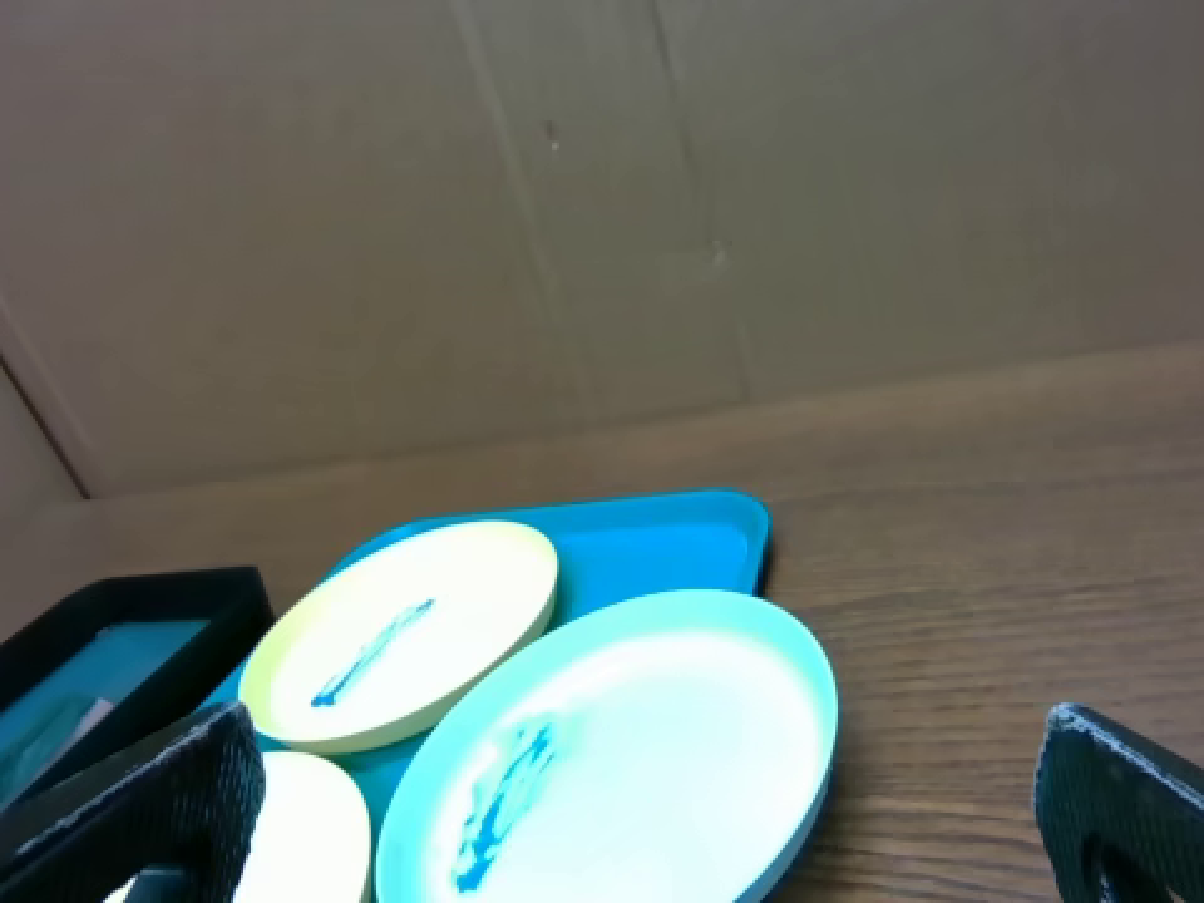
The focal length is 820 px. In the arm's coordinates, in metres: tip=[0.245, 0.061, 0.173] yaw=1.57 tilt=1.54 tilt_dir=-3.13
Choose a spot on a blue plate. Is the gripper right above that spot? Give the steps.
Blue plate: at (600, 751)
Spot straight below the gripper: below the picture
Offset right in the picture ≈ -0.072 m
Offset up in the picture ≈ 0.180 m
Picture right, in the arm's axes = (cos(yaw), sin(yaw)) = (cos(1.57), sin(1.57)) = (0.001, 1.000)
Picture up, in the arm's axes = (-sin(yaw), cos(yaw)) = (-1.000, 0.001)
Move = offset right × picture right + offset up × picture up = -0.072 × (0.001, 1.000) + 0.180 × (-1.000, 0.001) = (-0.180, -0.072) m
Goal = tip + move = (0.245, 0.061) + (-0.180, -0.072) = (0.065, -0.011) m
Distance to move = √((-0.180)² + (-0.072)²) = 0.194 m
Lined up (within 0.02 m)? 0.194 ≥ 0.02, so no
